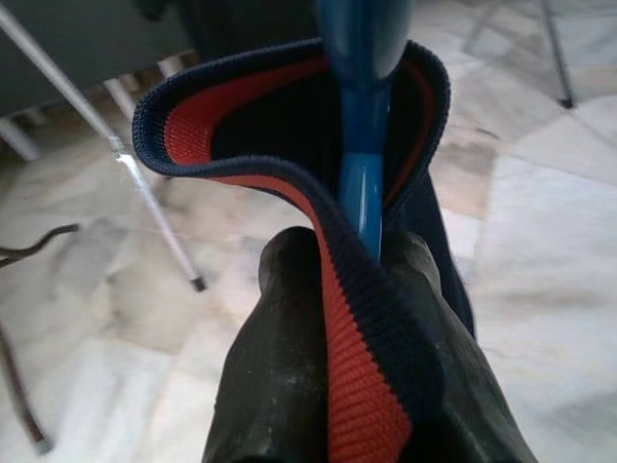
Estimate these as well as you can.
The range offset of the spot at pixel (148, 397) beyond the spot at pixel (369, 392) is 71.3 centimeters.
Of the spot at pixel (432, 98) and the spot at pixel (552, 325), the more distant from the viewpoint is the spot at pixel (552, 325).
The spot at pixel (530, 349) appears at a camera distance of 69.6 centimeters.
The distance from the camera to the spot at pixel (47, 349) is 88.8 centimeters.
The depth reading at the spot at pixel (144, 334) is 86.5 centimeters.
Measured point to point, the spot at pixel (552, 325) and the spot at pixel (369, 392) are 78.1 centimeters apart.
